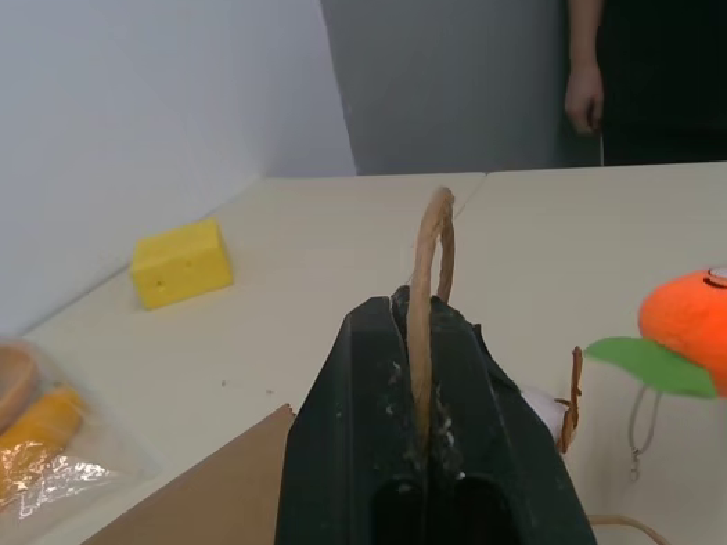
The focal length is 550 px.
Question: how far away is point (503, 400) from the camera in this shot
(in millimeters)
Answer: 67 mm

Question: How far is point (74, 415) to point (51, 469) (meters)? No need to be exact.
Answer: 0.05 m

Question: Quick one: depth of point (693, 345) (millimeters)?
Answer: 207 mm

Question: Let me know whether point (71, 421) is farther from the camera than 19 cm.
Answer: Yes

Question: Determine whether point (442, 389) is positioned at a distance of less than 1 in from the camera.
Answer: No

